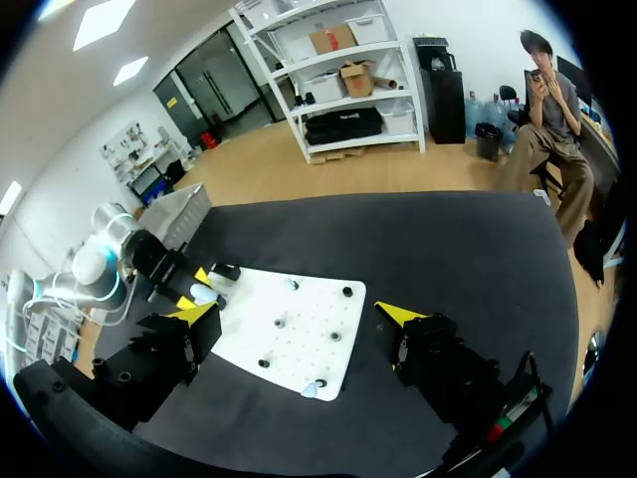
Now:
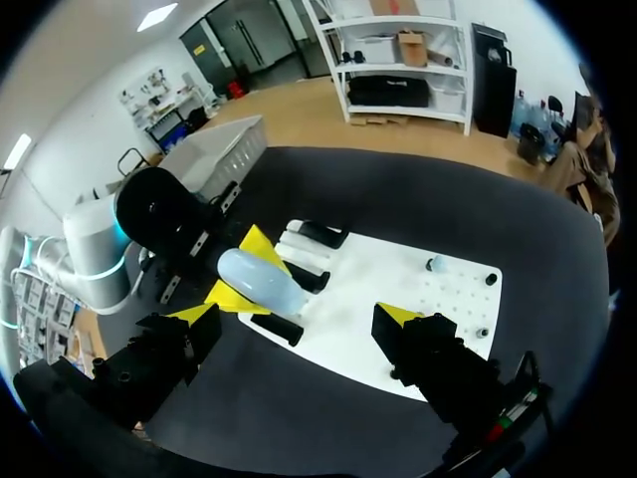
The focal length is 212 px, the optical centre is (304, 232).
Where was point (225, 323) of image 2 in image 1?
hidden
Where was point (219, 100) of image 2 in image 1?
[194, 151]
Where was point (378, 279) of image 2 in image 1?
[259, 298]
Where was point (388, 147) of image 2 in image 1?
[346, 181]
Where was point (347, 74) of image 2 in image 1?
[304, 116]
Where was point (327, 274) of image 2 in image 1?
[220, 296]
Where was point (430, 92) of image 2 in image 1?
[381, 118]
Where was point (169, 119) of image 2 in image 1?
[148, 174]
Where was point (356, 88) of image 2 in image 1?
[312, 128]
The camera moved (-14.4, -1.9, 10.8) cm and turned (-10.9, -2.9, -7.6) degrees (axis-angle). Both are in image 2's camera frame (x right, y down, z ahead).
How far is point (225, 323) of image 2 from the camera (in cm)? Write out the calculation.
Match in image 1: hidden, so can't triangulate
Depth ~ 25.3 cm
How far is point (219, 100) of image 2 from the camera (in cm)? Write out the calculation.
Match in image 1: (194, 151)
Lens distortion: too large to triangulate
Depth ~ 378.2 cm
